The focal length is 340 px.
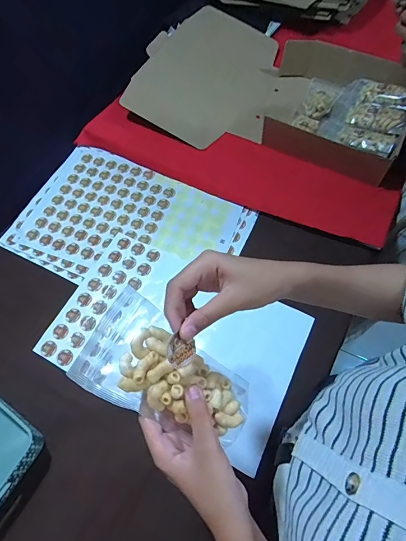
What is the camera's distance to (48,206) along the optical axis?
837 mm

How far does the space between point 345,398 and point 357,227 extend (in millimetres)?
823

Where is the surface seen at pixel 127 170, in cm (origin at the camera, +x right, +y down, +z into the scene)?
(-19.7, -26.0, 88.2)

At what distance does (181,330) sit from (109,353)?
148 millimetres

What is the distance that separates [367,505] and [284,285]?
18.2cm

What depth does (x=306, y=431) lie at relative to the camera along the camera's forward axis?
38.9cm

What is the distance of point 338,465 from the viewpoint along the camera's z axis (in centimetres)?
31.8

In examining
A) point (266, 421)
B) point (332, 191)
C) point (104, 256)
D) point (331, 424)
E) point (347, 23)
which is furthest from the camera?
point (347, 23)

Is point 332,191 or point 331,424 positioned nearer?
point 331,424

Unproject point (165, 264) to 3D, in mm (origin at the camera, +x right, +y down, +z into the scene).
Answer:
(-82, -14, 746)

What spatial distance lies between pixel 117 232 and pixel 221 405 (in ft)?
1.859

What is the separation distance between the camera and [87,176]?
34.77 inches

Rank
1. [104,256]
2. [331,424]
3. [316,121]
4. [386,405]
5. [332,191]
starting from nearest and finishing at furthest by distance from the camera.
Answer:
[386,405] < [331,424] < [104,256] < [316,121] < [332,191]

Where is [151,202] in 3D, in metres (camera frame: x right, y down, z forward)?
(-0.127, -0.167, 0.834)

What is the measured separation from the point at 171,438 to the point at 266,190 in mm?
860

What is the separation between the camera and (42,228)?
0.808 meters

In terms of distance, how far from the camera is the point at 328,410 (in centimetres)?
37.3

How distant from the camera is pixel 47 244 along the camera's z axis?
788mm

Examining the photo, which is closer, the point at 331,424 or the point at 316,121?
the point at 331,424

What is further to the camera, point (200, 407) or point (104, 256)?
point (104, 256)

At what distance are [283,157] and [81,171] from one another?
534mm

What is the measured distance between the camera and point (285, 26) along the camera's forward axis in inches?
44.43

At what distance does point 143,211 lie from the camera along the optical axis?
82.3 cm
